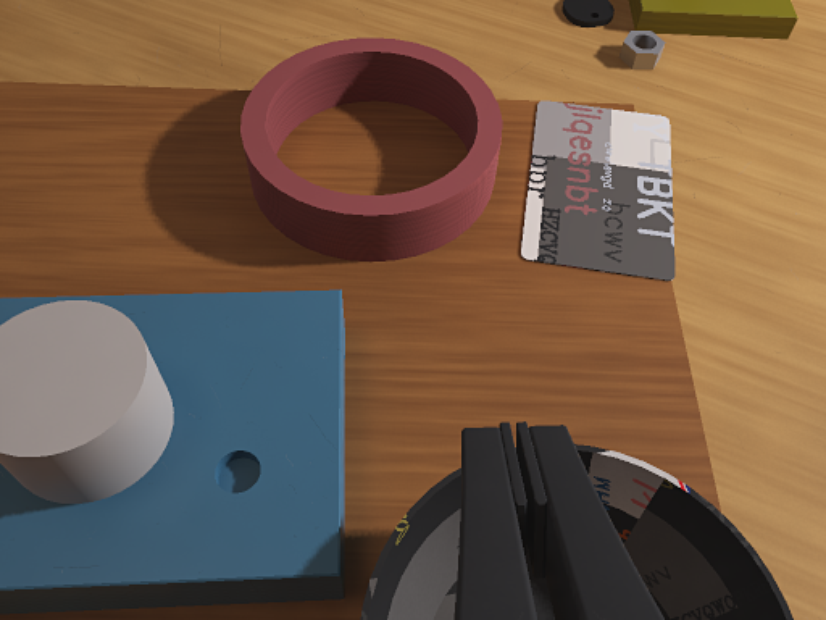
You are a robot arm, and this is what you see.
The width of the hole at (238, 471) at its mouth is 1.2 cm.
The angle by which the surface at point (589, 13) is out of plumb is 87°.
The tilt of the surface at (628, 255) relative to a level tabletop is 0°.
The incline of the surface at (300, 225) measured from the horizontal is 90°.
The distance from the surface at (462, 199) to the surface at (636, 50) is 13.0 cm.
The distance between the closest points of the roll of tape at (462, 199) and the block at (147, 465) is 2.8 cm.
